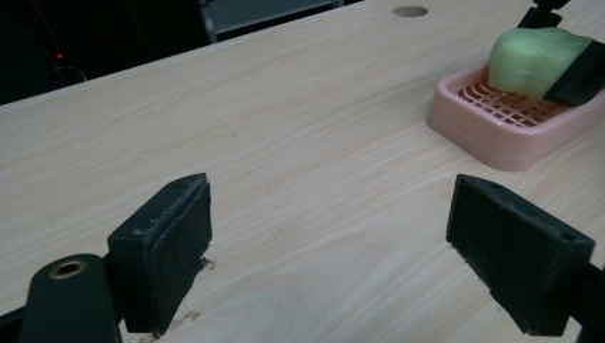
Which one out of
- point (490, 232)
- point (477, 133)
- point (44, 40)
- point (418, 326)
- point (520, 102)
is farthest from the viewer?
point (44, 40)

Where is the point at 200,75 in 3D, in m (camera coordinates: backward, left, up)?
(-0.354, 0.117, 0.111)

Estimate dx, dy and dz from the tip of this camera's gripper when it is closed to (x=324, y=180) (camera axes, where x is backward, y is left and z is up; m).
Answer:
(-0.112, -0.006, 0.001)

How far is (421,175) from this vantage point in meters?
0.222

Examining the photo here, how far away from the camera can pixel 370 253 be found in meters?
0.182

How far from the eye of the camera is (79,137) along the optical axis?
28.8 centimetres

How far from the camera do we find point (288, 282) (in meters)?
0.175

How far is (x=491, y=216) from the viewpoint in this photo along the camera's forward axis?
8.0 cm

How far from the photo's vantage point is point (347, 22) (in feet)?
1.397

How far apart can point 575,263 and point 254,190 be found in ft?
0.607

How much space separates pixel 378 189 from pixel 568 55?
0.149m

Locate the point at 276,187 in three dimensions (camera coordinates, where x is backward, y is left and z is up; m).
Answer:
(-0.225, 0.019, -0.012)

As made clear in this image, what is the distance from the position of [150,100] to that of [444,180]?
29.1 centimetres

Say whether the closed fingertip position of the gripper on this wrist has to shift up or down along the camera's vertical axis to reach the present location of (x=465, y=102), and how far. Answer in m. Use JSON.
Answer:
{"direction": "up", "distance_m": 0.058}

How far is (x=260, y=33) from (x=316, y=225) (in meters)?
0.321

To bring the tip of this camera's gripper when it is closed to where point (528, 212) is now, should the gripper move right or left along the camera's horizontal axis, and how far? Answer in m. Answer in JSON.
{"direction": "right", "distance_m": 0.044}

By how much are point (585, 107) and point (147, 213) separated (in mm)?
272

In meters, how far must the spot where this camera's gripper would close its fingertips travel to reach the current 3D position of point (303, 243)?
0.086

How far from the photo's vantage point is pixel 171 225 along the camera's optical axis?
0.233 ft

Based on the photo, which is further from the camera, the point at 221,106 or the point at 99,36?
the point at 99,36

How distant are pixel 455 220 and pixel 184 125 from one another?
25.6cm

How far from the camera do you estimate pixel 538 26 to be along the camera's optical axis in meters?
0.251

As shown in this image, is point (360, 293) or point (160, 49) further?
point (160, 49)

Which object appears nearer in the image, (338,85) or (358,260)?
(358,260)

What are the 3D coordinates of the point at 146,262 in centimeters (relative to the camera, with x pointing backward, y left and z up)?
(-6.3, 3.2, -1.8)

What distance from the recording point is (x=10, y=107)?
1.107 ft

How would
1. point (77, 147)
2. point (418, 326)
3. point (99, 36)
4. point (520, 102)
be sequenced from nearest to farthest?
point (418, 326)
point (520, 102)
point (77, 147)
point (99, 36)
